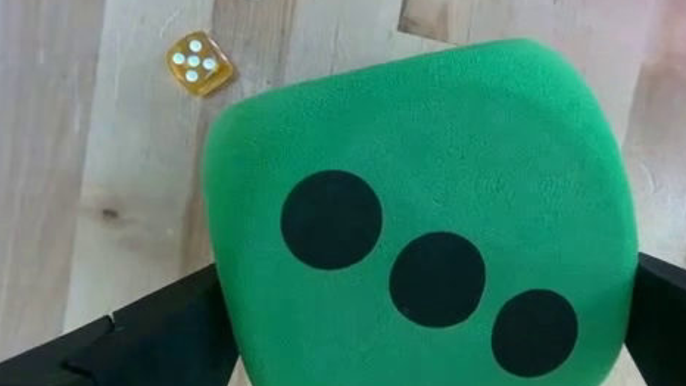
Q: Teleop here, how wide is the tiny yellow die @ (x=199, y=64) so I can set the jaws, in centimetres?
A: It's about 1.5 cm across.
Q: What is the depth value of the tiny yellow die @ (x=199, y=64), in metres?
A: The depth is 0.141 m.
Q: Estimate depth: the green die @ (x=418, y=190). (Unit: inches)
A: I'd say 3.3 in.
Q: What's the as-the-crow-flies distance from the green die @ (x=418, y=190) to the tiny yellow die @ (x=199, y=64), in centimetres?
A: About 9.2 cm.
